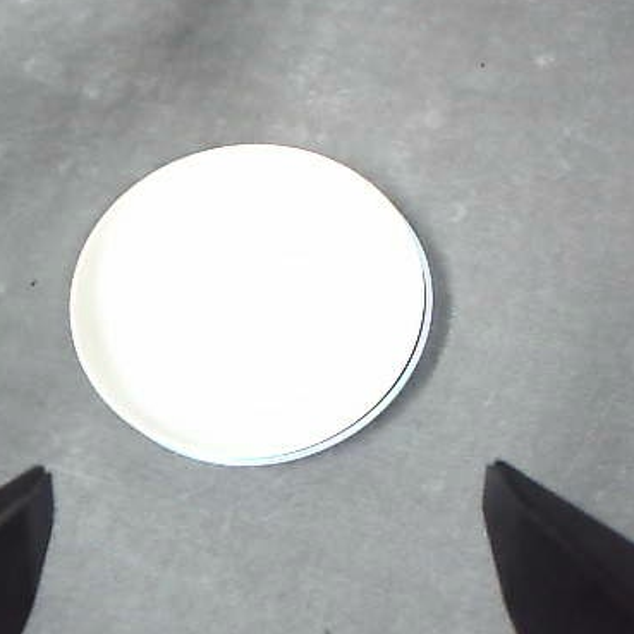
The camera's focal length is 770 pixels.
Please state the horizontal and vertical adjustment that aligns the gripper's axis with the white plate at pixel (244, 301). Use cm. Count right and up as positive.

(-1.4, -9.6)

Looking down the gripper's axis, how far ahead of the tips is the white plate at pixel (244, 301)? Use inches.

13.1

